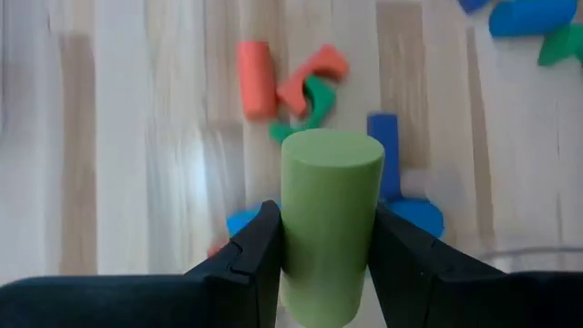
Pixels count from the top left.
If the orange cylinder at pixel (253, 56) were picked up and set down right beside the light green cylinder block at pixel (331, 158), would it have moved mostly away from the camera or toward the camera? toward the camera
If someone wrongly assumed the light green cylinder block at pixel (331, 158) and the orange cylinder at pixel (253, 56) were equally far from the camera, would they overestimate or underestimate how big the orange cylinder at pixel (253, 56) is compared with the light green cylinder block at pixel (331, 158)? underestimate
